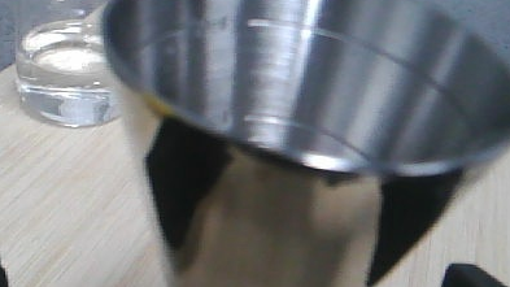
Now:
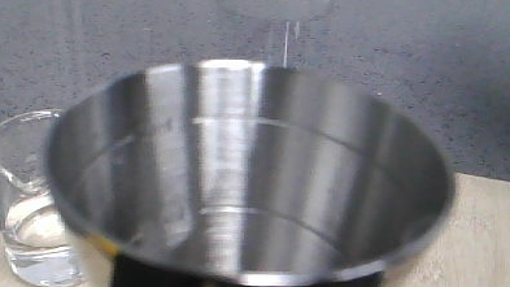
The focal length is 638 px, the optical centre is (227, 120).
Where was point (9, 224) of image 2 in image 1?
[25, 49]
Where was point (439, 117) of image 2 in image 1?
hidden
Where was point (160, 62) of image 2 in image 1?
out of view
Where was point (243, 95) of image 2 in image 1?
moved
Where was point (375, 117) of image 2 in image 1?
moved
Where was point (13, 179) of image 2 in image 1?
out of view
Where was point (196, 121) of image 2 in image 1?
moved
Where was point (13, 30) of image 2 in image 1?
out of view
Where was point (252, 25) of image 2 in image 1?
out of view
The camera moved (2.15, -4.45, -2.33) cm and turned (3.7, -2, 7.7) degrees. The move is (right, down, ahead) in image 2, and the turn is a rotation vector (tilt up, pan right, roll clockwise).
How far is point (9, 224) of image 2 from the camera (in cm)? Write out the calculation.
Same point in image 1: (25, 49)
Lens distortion: small
Without the rotation = (25, 49) rotated by (-3.7, 2, -7.7) degrees = (45, 117)
Parallax in y = 117 - 224 = -107 px
Pixels from centre = 117 - 120 = -3 px
Depth = (focal length * move down - pixels from centre * move ahead) / parallax = (638 * (-4.45) - (-3) * (-2.33)) / (-107) = (-2839.1 - 6.99) / (-107) = -2846.09 / (-107) = 26.6 cm
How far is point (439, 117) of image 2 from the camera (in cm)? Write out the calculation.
Same point in image 1: hidden, so can't triangulate
Depth by eye ≈ 44.5 cm
